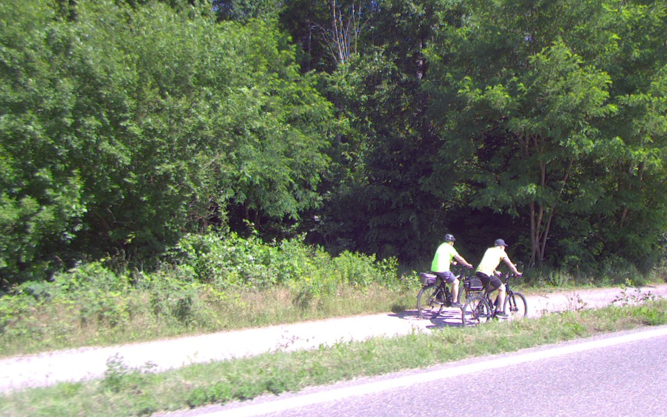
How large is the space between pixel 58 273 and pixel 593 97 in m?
13.5

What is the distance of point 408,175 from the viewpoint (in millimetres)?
17715

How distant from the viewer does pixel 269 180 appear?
18.6 m

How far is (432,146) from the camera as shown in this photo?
1820 centimetres

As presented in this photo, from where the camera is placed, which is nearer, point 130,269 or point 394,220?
point 130,269

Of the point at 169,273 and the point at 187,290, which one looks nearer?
the point at 187,290

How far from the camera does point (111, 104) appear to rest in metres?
10.9

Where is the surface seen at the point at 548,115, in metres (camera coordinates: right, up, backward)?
(5.58, 2.30, -12.46)

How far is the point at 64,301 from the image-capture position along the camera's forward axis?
9.07m

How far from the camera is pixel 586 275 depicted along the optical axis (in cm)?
1580

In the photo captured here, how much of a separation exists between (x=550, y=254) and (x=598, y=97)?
5.92 metres

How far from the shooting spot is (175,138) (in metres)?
10.4

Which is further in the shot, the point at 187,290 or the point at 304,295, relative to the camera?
the point at 304,295

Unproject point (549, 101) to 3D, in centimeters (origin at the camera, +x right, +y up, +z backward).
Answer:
(587, 281, -1307)

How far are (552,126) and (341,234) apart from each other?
8.51 meters

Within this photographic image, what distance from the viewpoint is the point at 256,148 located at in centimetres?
1859

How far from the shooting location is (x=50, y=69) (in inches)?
423

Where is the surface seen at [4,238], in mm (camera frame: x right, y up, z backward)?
(-6080, -542, -9463)

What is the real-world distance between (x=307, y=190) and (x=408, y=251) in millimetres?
4691

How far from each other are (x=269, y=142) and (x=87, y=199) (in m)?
8.12

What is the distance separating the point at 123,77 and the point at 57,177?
230cm

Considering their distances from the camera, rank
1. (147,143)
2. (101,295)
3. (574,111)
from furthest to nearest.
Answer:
(574,111), (147,143), (101,295)

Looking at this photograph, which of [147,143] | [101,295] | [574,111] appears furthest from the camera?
[574,111]
